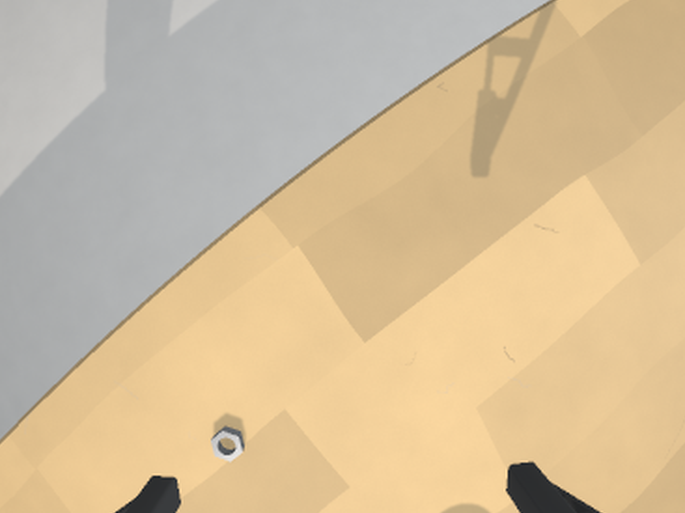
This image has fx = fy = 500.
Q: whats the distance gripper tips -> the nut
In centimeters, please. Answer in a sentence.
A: It measures 10.9 cm.
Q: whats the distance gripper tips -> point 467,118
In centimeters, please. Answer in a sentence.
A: It measures 16.1 cm.
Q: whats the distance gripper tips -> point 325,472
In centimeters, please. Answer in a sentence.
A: It measures 10.4 cm.
